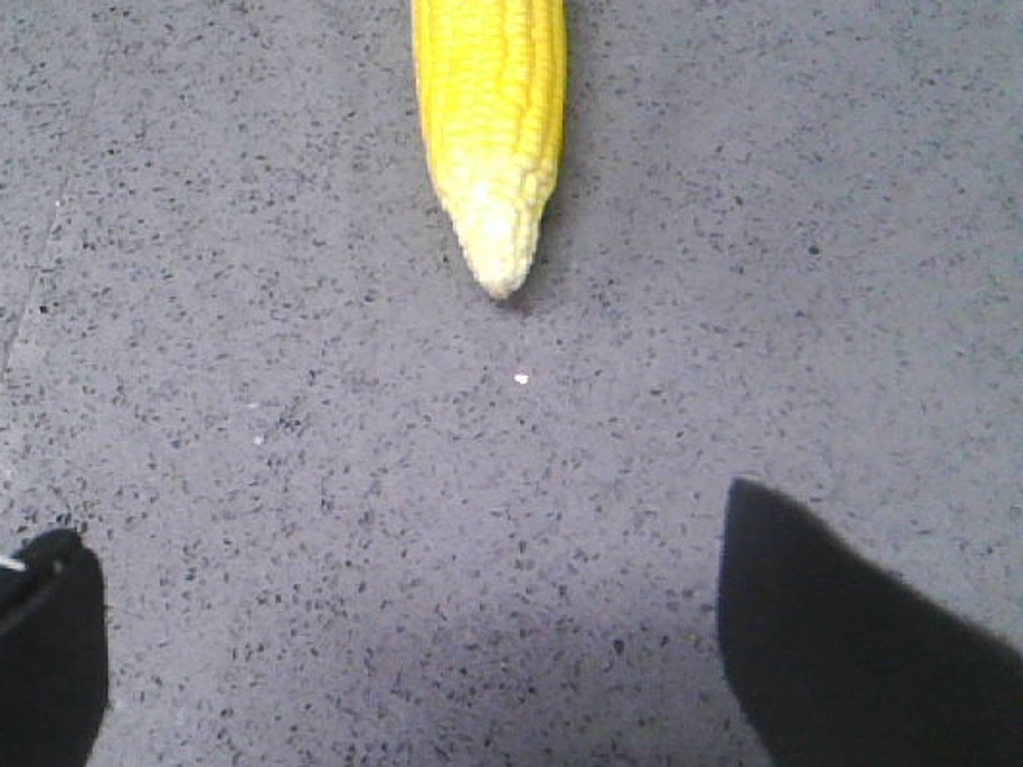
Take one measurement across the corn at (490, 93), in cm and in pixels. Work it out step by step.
True size ≈ 4.3 cm
Edge pixels: (418, 95), (562, 92)
Apparent size = √((562 - 418)² + (95 - 92)²) = 144 px
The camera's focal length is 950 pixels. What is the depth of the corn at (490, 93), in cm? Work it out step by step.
Depth = focal length × true size / apparent size = 950 × 4.3 / 144 = 28.4 cm
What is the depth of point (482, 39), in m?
0.280
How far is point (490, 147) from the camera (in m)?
0.268
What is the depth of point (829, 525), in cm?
25.3
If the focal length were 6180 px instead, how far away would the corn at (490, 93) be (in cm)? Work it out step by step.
Depth = focal length × true size / apparent size = 6180 × 4.3 / 144 = 184.5 cm
